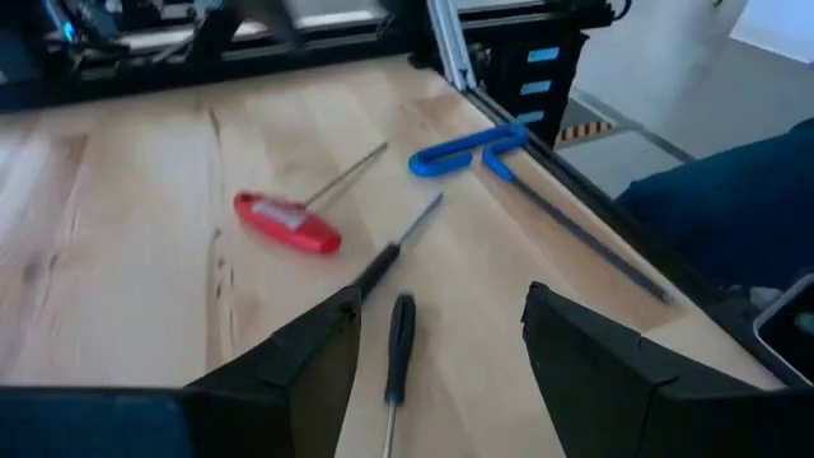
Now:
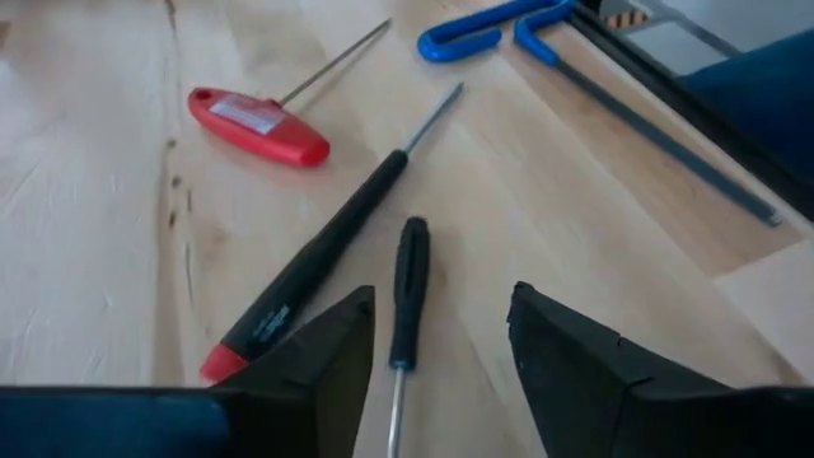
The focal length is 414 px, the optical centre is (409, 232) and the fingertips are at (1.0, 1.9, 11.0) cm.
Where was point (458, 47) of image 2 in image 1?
[439, 165]
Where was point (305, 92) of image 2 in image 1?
[323, 197]
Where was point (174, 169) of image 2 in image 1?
[220, 253]
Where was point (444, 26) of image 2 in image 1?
[429, 149]
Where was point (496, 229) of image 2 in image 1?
[466, 305]
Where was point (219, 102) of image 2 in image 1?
[258, 204]
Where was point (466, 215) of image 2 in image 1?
[443, 294]
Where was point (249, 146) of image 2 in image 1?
[281, 238]
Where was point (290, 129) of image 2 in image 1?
[311, 225]
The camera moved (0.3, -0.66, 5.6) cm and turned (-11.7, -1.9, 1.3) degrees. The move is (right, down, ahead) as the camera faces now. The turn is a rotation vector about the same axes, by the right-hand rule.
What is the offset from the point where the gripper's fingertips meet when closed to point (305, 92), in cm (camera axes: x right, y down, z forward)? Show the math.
In image 1: (323, 197)
Lens distortion: small
Corrected for the turn = (323, 197) rotated by (11.7, 1.9, -1.3) degrees = (332, 112)
Parallax in x = 332 − 305 = 27 px
Pixels from centre = 332 − 409 = -77 px
Depth = (focal length × move right − pixels from centre × move ahead) / parallax = (414 × 0.3 − (-77) × 5.6) / 27 = (124.2 − (-431.2)) / 27 = 555.4 / 27 = 20.6 cm
Right of the camera = (x − centre x) × depth / focal length = (305 − 409) × 20.6 / 414 = -5.2 cm
Down from the camera = (y − centre y) × depth / focal length = (92 − 232) × 20.6 / 414 = -7.0 cm
Offset = (right, down, depth) − fingertips = (-5.2, -7.0, 20.6) − (1.0, 1.9, 11.0) = (-6.2, -8.9, 9.6) cm
Would closing now pinch that exact spot? no
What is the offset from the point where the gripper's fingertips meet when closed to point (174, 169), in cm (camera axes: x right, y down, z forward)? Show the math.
In image 1: (220, 253)
Lens distortion: small
Corrected for the turn = (220, 253) rotated by (11.7, 1.9, -1.3) degrees = (234, 172)
Parallax in x = 234 − 174 = 60 px
Pixels from centre = 234 − 409 = -175 px
Depth = (focal length × move right − pixels from centre × move ahead) / parallax = (414 × 0.3 − (-175) × 5.6) / 60 = (124.2 − (-980)) / 60 = 1104.2 / 60 = 18.4 cm
Right of the camera = (x − centre x) × depth / focal length = (174 − 409) × 18.4 / 414 = -10.4 cm
Down from the camera = (y − centre y) × depth / focal length = (169 − 232) × 18.4 / 414 = -2.8 cm
Offset = (right, down, depth) − fingertips = (-10.4, -2.8, 18.4) − (1.0, 1.9, 11.0) = (-11.4, -4.7, 7.4) cm
Would closing now pinch that exact spot? no
